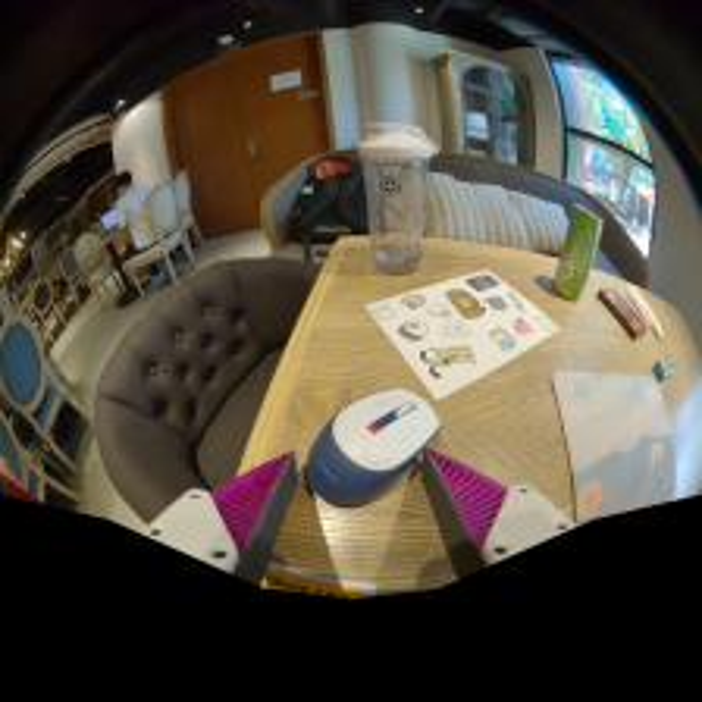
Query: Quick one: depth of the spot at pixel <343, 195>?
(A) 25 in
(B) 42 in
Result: B
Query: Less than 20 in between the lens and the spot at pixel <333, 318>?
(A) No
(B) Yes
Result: B
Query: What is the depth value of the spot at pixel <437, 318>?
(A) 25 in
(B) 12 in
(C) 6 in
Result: B
